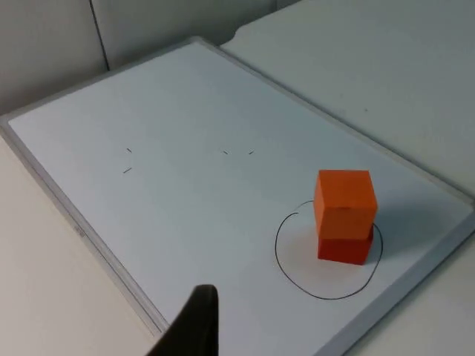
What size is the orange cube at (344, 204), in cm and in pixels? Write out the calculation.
True size ≈ 6.9 cm
Edge pixels: (344, 238), (345, 170)
Apparent size = √((345 - 344)² + (238 - 170)²) = 68 px
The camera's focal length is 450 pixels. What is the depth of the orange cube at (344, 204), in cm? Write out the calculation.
Distance from the camera = focal length · true size / apparent size = 450 · 6.9 / 68 = 45.7 cm
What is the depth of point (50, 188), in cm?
59.9
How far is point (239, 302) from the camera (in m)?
0.47
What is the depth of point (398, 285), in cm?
47.7
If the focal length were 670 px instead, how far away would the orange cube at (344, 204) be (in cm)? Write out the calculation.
Distance from the camera = focal length · true size / apparent size = 670 · 6.9 / 68 = 68.0 cm
